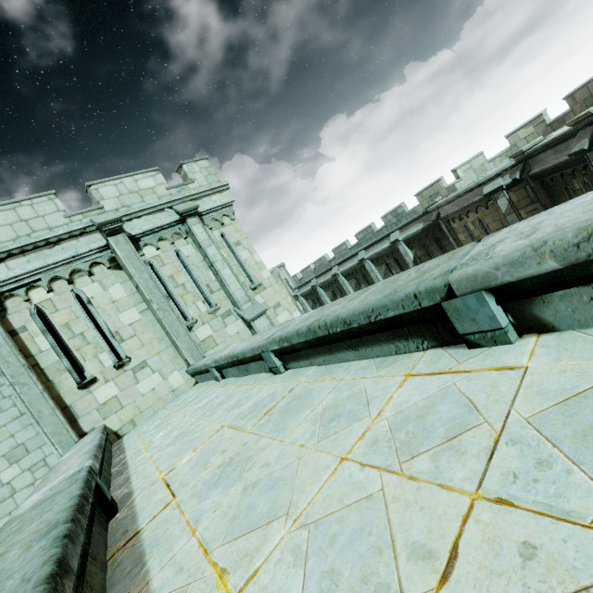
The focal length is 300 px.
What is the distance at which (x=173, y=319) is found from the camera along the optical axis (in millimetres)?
9234

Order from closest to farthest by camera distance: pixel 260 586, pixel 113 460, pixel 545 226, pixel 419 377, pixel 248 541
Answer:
pixel 260 586 < pixel 248 541 < pixel 545 226 < pixel 419 377 < pixel 113 460

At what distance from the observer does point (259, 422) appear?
325cm

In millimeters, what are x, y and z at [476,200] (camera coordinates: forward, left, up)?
(14938, -9079, 4831)

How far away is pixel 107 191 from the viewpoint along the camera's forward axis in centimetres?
961

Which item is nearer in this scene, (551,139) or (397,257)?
(551,139)

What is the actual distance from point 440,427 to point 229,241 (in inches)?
430

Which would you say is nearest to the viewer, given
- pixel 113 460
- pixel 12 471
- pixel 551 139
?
pixel 113 460

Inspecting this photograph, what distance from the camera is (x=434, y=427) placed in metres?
1.66

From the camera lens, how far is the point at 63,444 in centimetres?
718

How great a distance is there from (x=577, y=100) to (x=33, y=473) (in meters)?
28.5

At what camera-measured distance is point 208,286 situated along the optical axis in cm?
1070

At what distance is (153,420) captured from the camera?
7.75 m

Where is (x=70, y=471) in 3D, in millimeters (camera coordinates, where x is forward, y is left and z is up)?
(3613, 2749, -2128)

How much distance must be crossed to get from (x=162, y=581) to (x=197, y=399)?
518cm

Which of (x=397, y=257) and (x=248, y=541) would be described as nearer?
(x=248, y=541)

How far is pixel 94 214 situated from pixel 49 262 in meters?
1.95

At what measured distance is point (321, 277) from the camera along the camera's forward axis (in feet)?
99.3

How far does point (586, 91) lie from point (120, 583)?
2553 centimetres

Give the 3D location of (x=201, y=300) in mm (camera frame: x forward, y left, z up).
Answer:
(10422, 3338, -147)

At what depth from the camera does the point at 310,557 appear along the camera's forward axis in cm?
135

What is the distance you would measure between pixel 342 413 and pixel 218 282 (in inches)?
364

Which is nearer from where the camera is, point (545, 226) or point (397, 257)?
point (545, 226)
